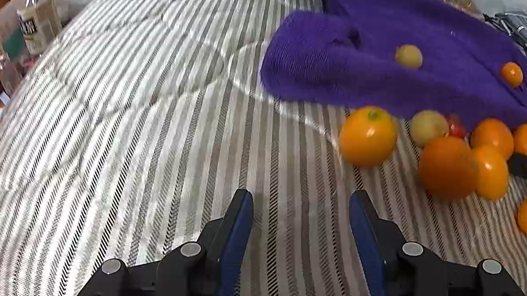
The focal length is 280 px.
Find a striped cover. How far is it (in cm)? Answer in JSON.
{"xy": [130, 138], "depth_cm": 13.1}
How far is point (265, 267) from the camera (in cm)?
10.9
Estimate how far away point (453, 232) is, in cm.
13.9
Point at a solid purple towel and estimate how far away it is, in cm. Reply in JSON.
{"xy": [334, 57], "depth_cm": 15.7}
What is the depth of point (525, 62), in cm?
30.0
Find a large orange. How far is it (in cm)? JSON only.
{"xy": [490, 132], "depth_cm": 17.1}
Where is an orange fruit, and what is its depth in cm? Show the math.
Pixel: (369, 134)
Edge pixels: (367, 106), (367, 166)
Size in pixels = 166 - 106 = 60 px
Physical size ~ 3.1 cm
Distance = focal length * physical size / size in pixels = 280 * 3.1 / 60 = 14.5 cm
